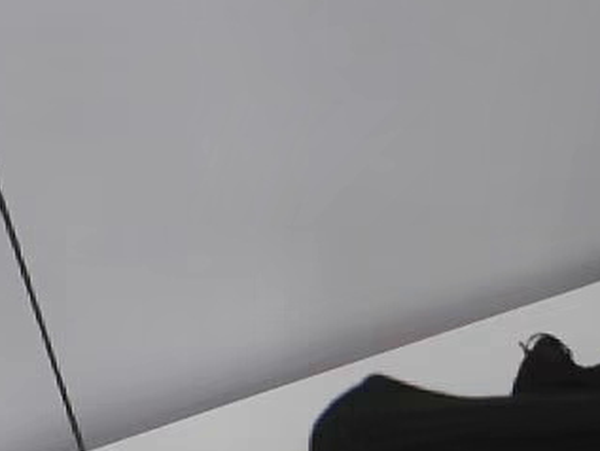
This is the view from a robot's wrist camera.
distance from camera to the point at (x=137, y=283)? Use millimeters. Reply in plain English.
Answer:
Approximately 488 mm.
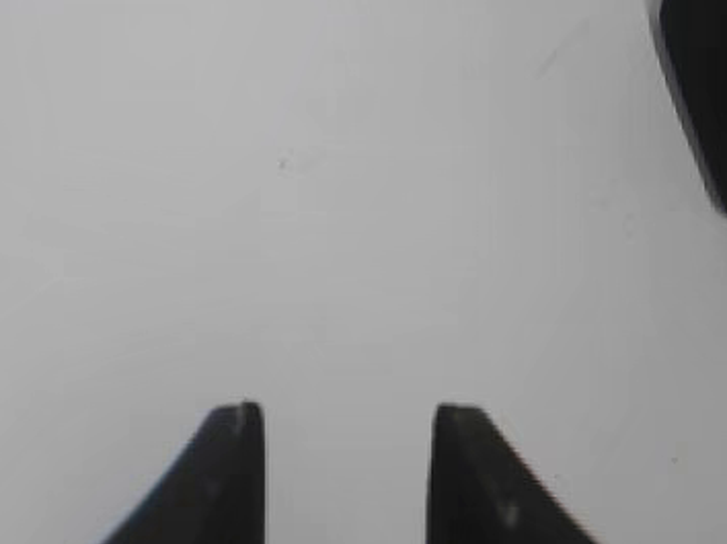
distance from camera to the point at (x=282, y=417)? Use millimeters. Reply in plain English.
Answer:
Approximately 369 mm.
